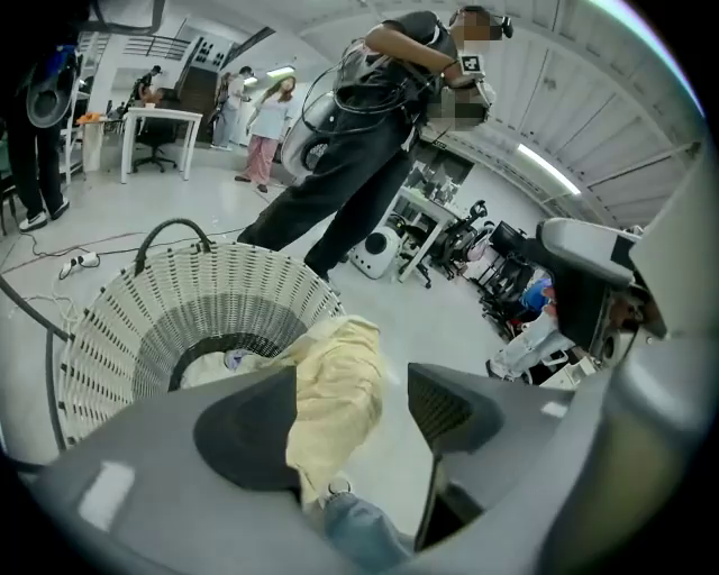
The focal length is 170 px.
depth to the spot at (404, 371): 0.81 m
dist the spot at (256, 201) to the spot at (499, 291): 3.74 m
more remote of the spot at (266, 337) and the spot at (256, 201): the spot at (256, 201)
the spot at (499, 291) range from camera: 2.33 m
direct distance the spot at (426, 190)–the spot at (404, 371): 1.76 m
depth reading for the spot at (475, 277): 3.92 m
viewer distance to the spot at (315, 206): 0.50 m
the spot at (315, 206) → the spot at (475, 277) length: 4.78 m
